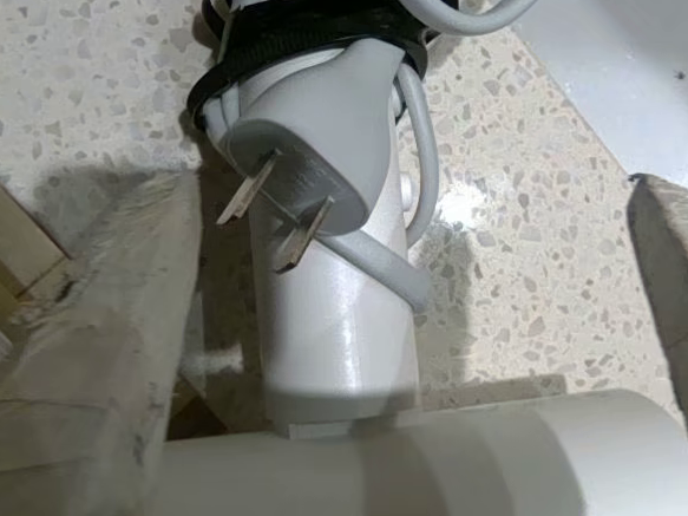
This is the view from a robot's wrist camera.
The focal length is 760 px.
(1) Give the depth of the dark strap at 306,17 relative to the camera. Report lengths in millimetres.
Solution: 168 millimetres
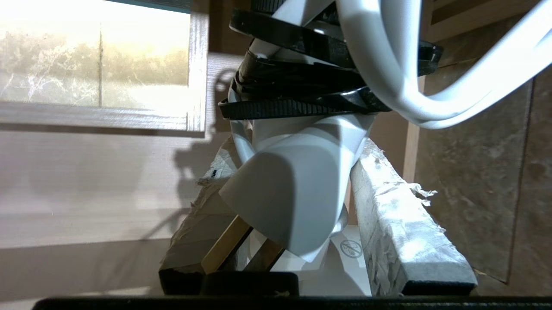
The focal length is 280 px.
(2) Give the depth of the spot at pixel 29,258 relative to the camera. Report lengths in millimetres.
Solution: 323 millimetres
